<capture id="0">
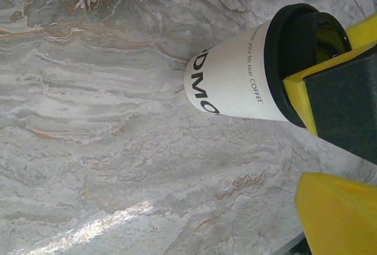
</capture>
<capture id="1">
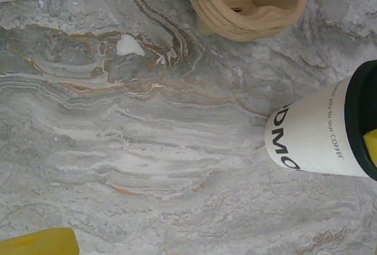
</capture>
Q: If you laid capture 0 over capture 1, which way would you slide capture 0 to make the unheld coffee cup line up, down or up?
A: down
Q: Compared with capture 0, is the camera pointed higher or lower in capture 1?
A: higher
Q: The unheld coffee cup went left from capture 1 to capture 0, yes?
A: yes
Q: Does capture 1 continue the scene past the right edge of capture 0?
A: no
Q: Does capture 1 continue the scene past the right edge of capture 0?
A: no
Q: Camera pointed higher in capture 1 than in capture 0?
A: yes
